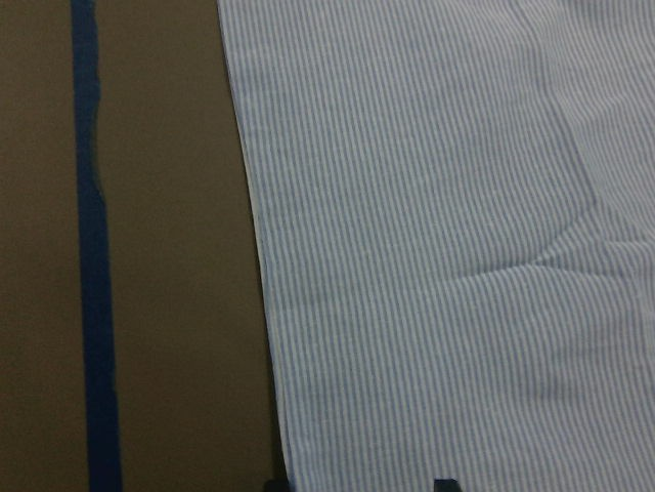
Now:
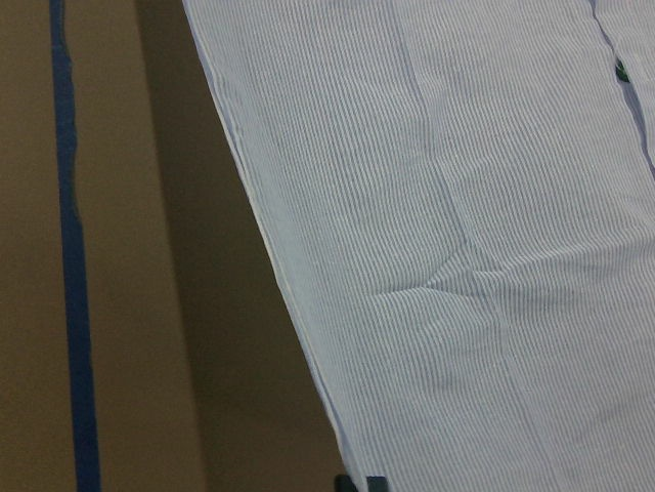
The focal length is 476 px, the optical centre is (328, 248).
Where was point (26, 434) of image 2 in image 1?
[27, 477]
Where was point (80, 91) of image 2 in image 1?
[104, 29]
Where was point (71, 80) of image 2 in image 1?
[92, 15]
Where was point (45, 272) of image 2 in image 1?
[56, 256]
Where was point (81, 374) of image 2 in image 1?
[102, 395]
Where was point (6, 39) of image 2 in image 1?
out of view
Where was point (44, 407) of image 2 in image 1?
[52, 440]
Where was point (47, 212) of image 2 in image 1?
[60, 179]
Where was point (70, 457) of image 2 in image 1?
out of view
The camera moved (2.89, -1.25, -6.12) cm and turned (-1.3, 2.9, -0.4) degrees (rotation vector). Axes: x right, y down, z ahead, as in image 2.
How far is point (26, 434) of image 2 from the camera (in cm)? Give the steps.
Match in image 1: (27, 477)
Lens distortion: small
Corrected for the turn = (27, 477) rotated by (1.3, -2.9, 0.4) degrees = (-6, 469)
Disparity in y = 469 − 434 = 35 px
Pixels from centre = 469 − 248 = 221 px
Depth = (focal length × move down − pixels from centre × move ahead) ÷ disparity = (476 × (-1.25) − 221 × (-6.12)) ÷ 35 = (-595 − (-1352.52)) ÷ 35 = 757.52 ÷ 35 = 21.6 cm
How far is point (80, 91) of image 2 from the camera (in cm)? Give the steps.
Match in image 1: (104, 29)
Lens distortion: small
Corrected for the turn = (104, 29) rotated by (1.3, -2.9, 0.4) degrees = (73, 8)
Disparity in y = 8 − 91 = -83 px
Pixels from centre = 8 − 248 = -240 px
Depth = (focal length × move down − pixels from centre × move ahead) ÷ disparity = (476 × (-1.25) − (-240) × (-6.12)) ÷ (-83) = (-595 − 1468.8) ÷ (-83) = -2063.8 ÷ (-83) = 24.9 cm
